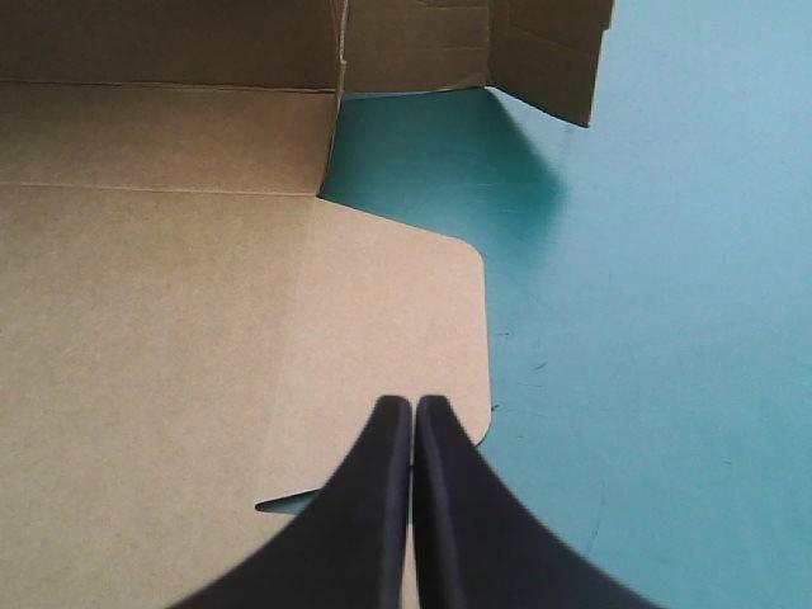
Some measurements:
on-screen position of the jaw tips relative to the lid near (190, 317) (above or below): Below
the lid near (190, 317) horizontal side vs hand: Left
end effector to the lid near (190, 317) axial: 0.179 m
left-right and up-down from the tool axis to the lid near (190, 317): Left: 0.107 m and down: 0.056 m
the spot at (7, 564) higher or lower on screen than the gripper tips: Lower
